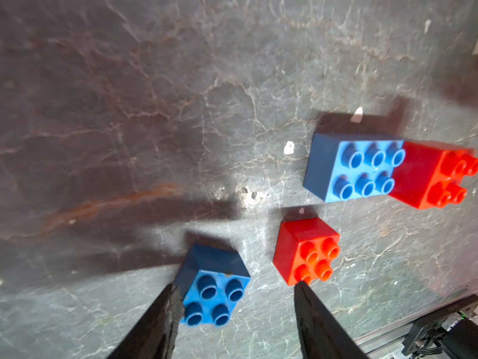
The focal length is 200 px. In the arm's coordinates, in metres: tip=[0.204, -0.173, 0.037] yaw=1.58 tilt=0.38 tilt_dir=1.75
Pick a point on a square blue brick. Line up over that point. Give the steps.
Square blue brick: at (212, 298)
Going straight down, the gripper lands at: (230, 279)
Error right in the image: about -0.011 m
Error up in the image: about -0.003 m
Image right, in the arm's axes = (cos(yaw), sin(yaw)) = (cos(1.58), sin(1.58)) = (-0.009, 1.000)
Image up, in the arm's axes = (-sin(yaw), cos(yaw)) = (-1.000, -0.009)
Move = error right * image right + error up * image up = -0.011 * (-0.009, 1.000) + (-0.003) * (-1.000, -0.009) = (0.003, -0.011) m
Goal = tip + move = (0.204, -0.173) + (0.003, -0.011) = (0.207, -0.184) m
Length of the move = sqrt(0.003^2 + (-0.011)^2) = 0.011 m
Lined up before moving (within 0.02 m)? 0.011 < 0.02, so yes
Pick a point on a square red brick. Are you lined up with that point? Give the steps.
Square red brick: at (439, 173)
Going straight down, the gripper lands at: (230, 279)
Error right in the image: about 0.107 m
Error up in the image: about 0.045 m
Image right, in the arm's axes = (cos(yaw), sin(yaw)) = (cos(1.58), sin(1.58)) = (-0.009, 1.000)
Image up, in the arm's axes = (-sin(yaw), cos(yaw)) = (-1.000, -0.009)
Move = error right * image right + error up * image up = 0.107 * (-0.009, 1.000) + 0.045 * (-1.000, -0.009) = (-0.046, 0.107) m
Goal = tip + move = (0.204, -0.173) + (-0.046, 0.107) = (0.158, -0.066) m
Length of the move = sqrt((-0.046)^2 + 0.107^2) = 0.116 m
Lined up (within 0.02 m)? 0.116 >= 0.02, so no
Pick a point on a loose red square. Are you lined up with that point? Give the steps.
Loose red square: at (307, 252)
Going straight down, the gripper lands at: (230, 279)
Error right in the image: about 0.044 m
Error up in the image: about 0.004 m
Image right, in the arm's axes = (cos(yaw), sin(yaw)) = (cos(1.58), sin(1.58)) = (-0.009, 1.000)
Image up, in the arm's axes = (-sin(yaw), cos(yaw)) = (-1.000, -0.009)
Move = error right * image right + error up * image up = 0.044 * (-0.009, 1.000) + 0.004 * (-1.000, -0.009) = (-0.004, 0.044) m
Goal = tip + move = (0.204, -0.173) + (-0.004, 0.044) = (0.200, -0.129) m
Length of the move = sqrt((-0.004)^2 + 0.044^2) = 0.044 m
Lined up (within 0.02 m)? 0.044 >= 0.02, so no
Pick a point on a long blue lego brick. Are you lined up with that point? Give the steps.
Long blue lego brick: at (351, 169)
Going straight down, the gripper lands at: (230, 279)
Error right in the image: about 0.067 m
Error up in the image: about 0.046 m
Image right, in the arm's axes = (cos(yaw), sin(yaw)) = (cos(1.58), sin(1.58)) = (-0.009, 1.000)
Image up, in the arm's axes = (-sin(yaw), cos(yaw)) = (-1.000, -0.009)
Move = error right * image right + error up * image up = 0.067 * (-0.009, 1.000) + 0.046 * (-1.000, -0.009) = (-0.047, 0.067) m
Goal = tip + move = (0.204, -0.173) + (-0.047, 0.067) = (0.157, -0.106) m
Length of the move = sqrt((-0.047)^2 + 0.067^2) = 0.082 m
Lined up (within 0.02 m)? 0.082 >= 0.02, so no
